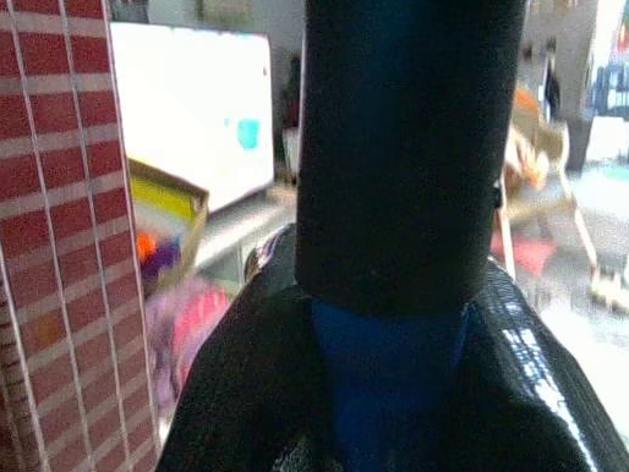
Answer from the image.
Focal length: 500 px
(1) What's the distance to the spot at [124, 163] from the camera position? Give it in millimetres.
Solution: I'd estimate 543 millimetres.
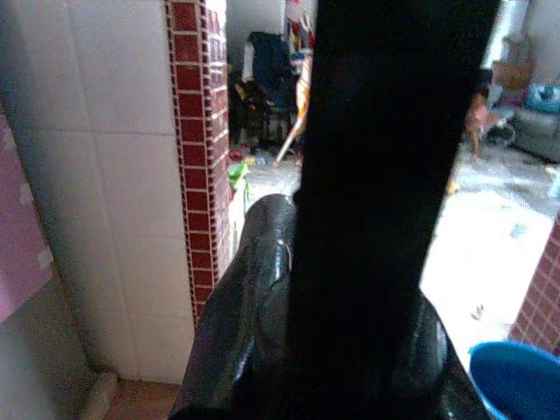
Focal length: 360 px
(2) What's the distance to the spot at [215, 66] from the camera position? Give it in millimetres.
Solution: I'd estimate 719 millimetres.
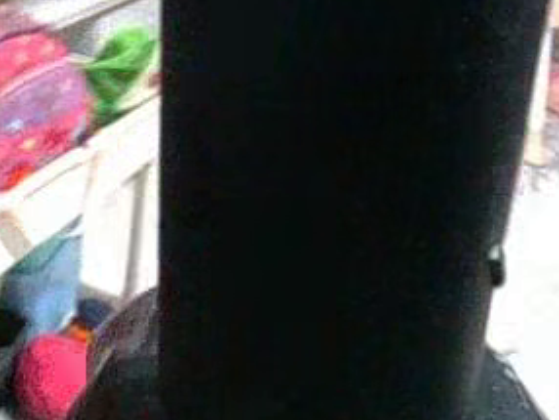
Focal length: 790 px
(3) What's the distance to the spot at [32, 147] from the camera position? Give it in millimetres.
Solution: I'd estimate 835 millimetres.
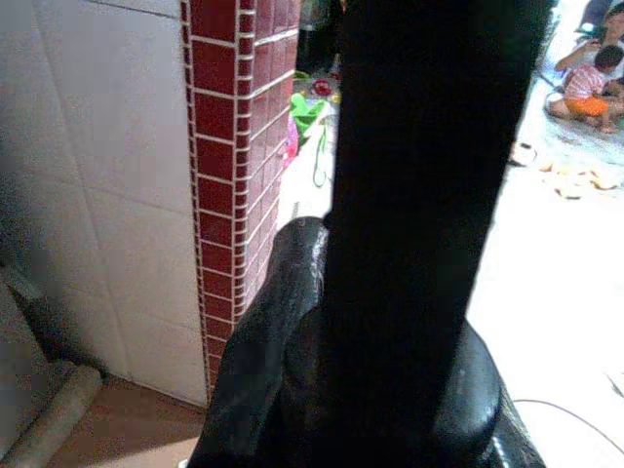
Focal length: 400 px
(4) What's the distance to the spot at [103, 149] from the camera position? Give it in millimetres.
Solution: I'd estimate 511 millimetres.
